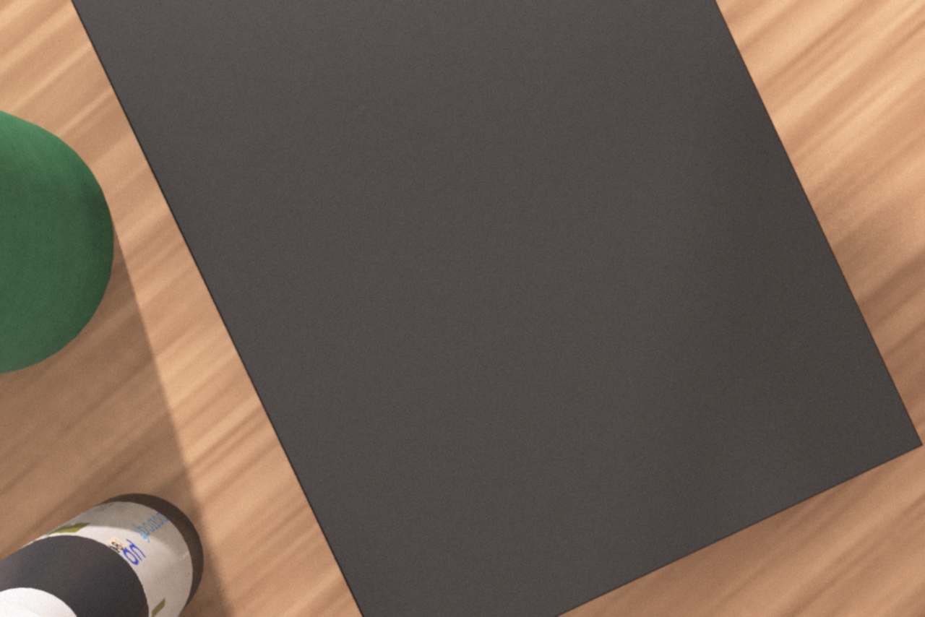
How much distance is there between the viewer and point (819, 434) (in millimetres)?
313

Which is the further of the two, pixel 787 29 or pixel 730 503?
pixel 787 29

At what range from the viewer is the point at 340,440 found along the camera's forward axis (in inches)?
12.32

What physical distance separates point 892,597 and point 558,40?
0.202m

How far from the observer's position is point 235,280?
312 mm

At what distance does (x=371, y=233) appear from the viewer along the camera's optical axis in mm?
312

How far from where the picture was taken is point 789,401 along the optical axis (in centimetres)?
31.3

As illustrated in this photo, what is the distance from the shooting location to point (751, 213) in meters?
0.312

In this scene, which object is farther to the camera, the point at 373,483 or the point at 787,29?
the point at 787,29

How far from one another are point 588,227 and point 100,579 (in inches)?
6.29

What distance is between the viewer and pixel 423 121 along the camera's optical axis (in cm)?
31.2

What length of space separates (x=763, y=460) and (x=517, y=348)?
3.05 inches

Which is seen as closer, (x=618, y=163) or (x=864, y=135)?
(x=618, y=163)

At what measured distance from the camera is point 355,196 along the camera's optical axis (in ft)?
1.024

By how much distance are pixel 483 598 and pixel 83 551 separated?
4.36 inches

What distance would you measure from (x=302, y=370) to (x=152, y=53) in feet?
0.327

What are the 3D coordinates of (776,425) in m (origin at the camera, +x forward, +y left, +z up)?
(0.313, -0.090, -0.033)

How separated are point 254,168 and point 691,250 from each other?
12.7 cm

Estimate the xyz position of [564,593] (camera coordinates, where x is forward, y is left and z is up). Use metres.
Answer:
(0.313, -0.029, -0.082)

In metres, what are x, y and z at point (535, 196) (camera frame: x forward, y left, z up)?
(0.312, -0.021, 0.032)

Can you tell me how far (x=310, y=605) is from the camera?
34.4 cm
